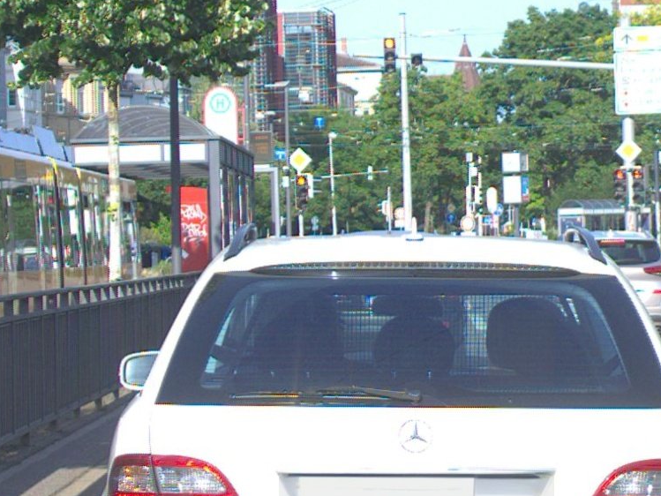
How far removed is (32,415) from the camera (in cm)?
1794

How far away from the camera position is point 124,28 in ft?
94.4

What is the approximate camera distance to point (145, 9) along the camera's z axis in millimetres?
28753

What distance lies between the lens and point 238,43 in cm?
2936

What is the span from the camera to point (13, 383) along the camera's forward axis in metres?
17.2

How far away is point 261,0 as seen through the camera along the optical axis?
29.6 meters

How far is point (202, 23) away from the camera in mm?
29126

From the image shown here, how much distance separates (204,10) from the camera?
2906cm

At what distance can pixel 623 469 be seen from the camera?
7569mm
